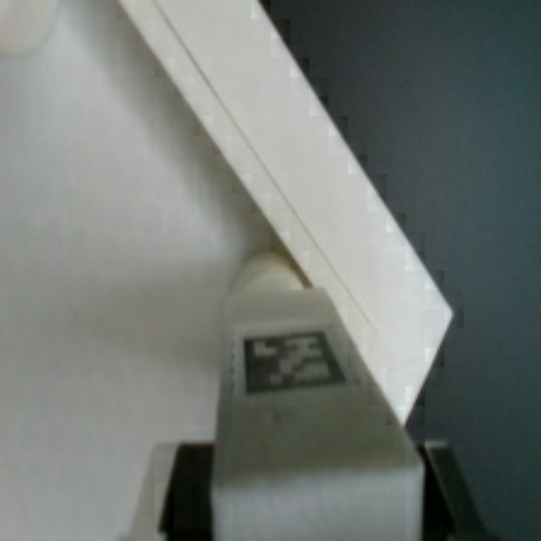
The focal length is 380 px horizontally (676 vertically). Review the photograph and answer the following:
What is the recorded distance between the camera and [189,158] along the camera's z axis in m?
0.144

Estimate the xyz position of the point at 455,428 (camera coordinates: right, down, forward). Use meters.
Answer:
(0.081, 0.041, 0.171)

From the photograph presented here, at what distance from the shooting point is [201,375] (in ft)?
0.501

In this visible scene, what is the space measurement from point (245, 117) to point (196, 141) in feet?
0.102

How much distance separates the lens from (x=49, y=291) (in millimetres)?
143

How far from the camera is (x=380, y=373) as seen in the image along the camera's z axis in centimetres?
13.3

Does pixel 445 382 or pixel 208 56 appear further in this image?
pixel 445 382

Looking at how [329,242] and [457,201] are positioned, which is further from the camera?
[457,201]

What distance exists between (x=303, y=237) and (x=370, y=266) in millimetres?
24

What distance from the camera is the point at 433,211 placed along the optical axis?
0.161 m

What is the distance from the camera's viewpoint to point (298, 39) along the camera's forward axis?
0.486ft

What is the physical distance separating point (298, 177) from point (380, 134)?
0.049m

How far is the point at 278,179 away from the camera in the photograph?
0.123m

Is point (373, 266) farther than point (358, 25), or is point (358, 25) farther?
point (358, 25)

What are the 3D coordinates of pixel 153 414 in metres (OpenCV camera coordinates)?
(-0.048, 0.033, 0.152)

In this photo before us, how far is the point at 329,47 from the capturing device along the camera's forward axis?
15.0 centimetres

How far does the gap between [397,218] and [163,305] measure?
97mm
